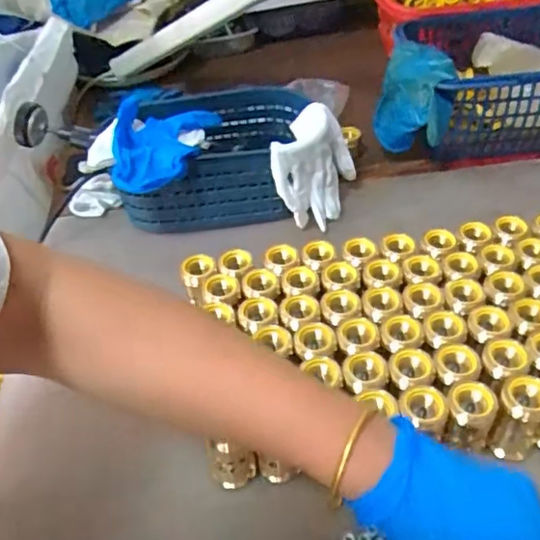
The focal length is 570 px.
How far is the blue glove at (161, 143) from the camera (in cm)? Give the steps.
Edges: (116, 123), (221, 123)
True size ≈ 10.6 cm
Apparent size = 221 − 116 = 105 px
Distance = focal length × true size / apparent size = 570 × 10.6 / 105 = 57.5 cm
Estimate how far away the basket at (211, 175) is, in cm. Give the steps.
Edges: (139, 105), (306, 105)
True size ≈ 18.9 cm
Apparent size = 306 − 139 = 167 px
Distance = focal length × true size / apparent size = 570 × 18.9 / 167 = 64.5 cm
